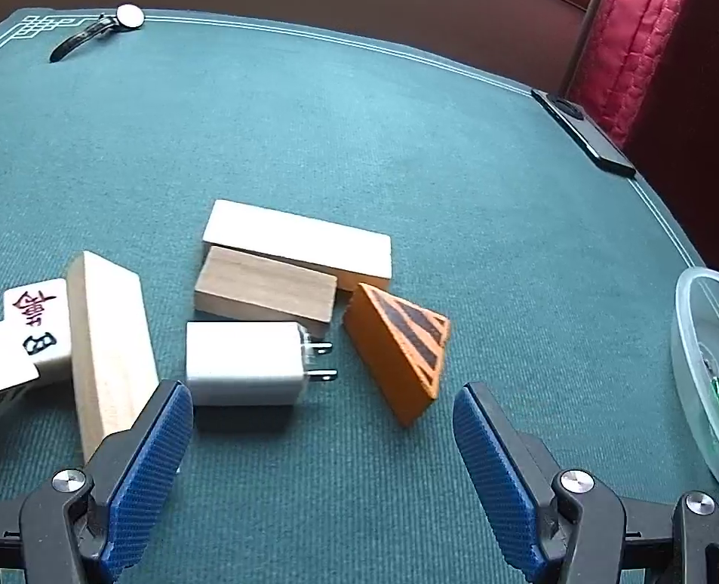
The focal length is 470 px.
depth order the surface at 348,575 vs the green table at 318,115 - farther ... the green table at 318,115
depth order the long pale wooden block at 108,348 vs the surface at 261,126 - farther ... the surface at 261,126
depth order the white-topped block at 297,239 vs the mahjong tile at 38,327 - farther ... the white-topped block
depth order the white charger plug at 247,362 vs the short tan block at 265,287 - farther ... the short tan block
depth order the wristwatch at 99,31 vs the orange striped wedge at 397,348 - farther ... the wristwatch
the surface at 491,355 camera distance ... 23 centimetres
